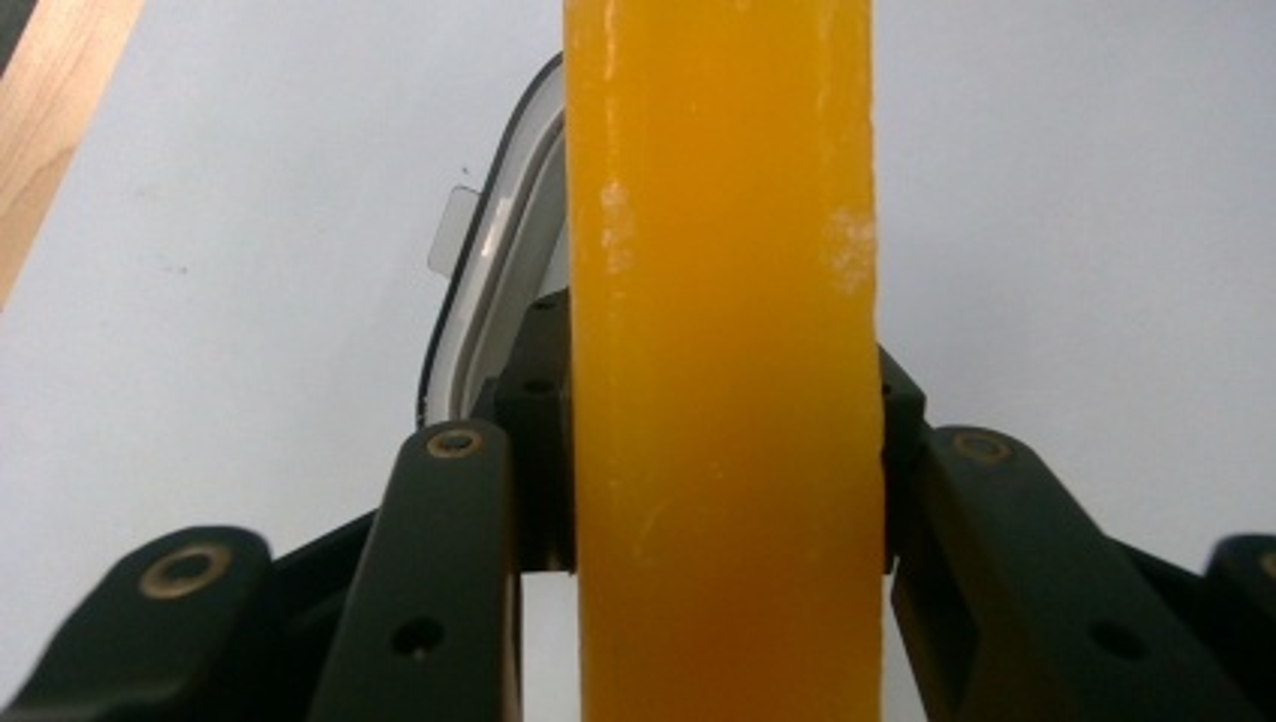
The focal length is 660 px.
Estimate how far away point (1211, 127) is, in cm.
19.9
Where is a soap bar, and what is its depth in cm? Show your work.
Location: (723, 236)
Endpoints: (572, 363), (873, 356)
Apparent size = √((873 − 572)² + (363 − 356)²) = 301 px
Real size ≈ 3.4 cm
Distance from the camera = focal length × real size / apparent size = 660 × 3.4 / 301 = 7.5 cm
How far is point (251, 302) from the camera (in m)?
0.215
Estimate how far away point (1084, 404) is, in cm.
19.4
